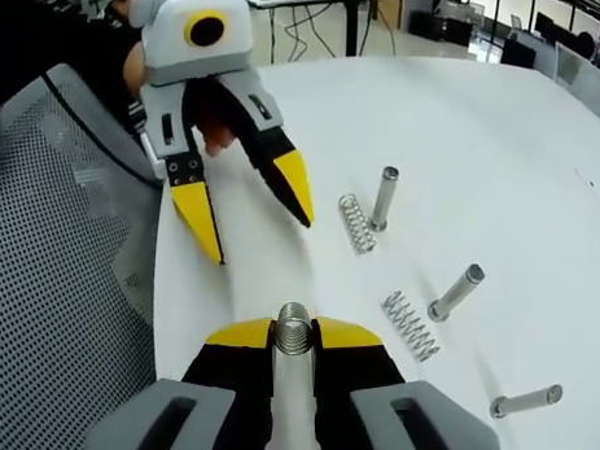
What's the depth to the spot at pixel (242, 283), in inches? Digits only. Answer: 7.7
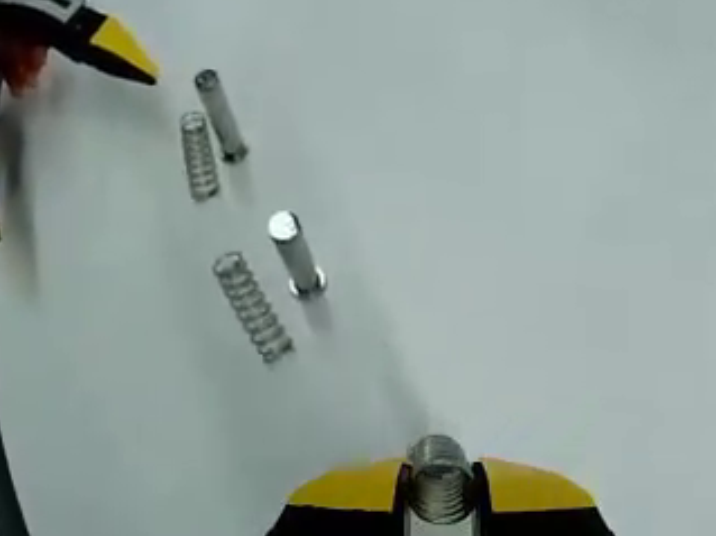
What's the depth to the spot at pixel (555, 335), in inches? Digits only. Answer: 7.9
